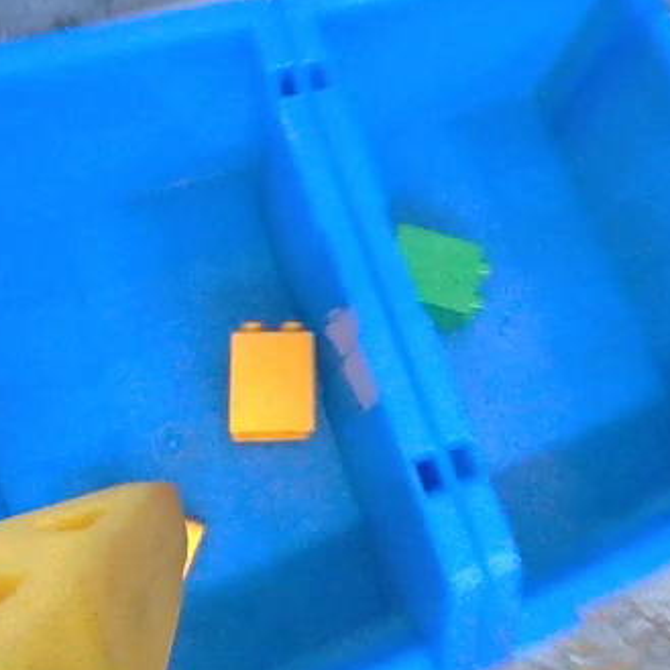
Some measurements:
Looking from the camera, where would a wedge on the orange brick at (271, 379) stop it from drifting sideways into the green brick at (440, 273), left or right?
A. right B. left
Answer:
A
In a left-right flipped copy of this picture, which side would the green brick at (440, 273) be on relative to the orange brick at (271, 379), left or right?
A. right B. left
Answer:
B
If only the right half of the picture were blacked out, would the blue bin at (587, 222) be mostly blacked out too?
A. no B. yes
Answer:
B
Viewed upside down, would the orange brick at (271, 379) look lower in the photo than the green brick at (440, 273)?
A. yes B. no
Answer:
B
